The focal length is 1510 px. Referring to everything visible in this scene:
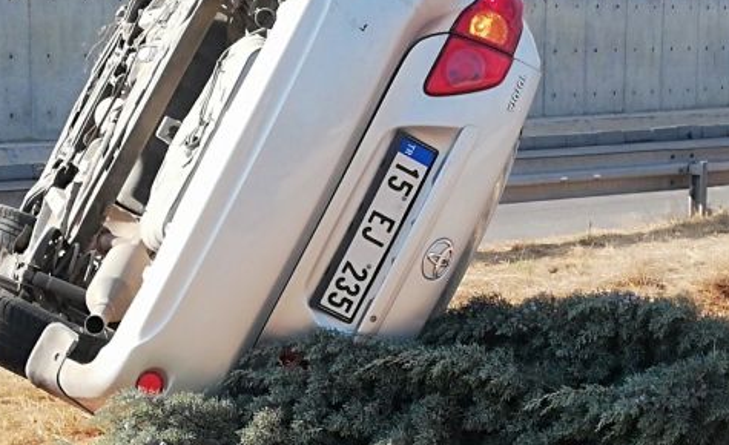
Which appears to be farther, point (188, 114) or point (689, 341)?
point (188, 114)

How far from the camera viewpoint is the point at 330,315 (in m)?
4.75

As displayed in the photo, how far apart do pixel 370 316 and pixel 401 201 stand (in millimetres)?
377

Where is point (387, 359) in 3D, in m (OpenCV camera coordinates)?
(0.07, 0.40, 4.44)

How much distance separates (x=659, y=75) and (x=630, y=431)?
19824mm

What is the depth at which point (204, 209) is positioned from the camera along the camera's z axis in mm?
4525

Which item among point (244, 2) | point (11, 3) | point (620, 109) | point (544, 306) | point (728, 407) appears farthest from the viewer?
point (620, 109)

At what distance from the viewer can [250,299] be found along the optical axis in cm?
460

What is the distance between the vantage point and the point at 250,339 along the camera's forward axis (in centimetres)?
465

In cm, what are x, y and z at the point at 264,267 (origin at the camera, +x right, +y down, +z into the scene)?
(-30, 14, 460)

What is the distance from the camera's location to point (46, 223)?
5871 mm

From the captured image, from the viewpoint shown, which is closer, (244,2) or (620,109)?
(244,2)

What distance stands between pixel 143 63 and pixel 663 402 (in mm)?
2912

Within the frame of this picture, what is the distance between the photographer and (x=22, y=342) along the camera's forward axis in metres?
4.94

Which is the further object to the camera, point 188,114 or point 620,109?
point 620,109

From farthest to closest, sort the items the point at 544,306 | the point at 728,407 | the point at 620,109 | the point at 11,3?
the point at 620,109
the point at 11,3
the point at 544,306
the point at 728,407

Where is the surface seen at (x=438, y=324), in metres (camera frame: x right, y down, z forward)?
(0.24, 0.33, 4.94)

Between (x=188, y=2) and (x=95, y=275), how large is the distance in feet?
4.92

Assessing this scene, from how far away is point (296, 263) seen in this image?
15.3 feet

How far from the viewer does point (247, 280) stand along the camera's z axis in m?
4.58

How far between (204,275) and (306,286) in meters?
0.36

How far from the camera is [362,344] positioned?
15.0 ft

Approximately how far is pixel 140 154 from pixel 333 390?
5.52ft
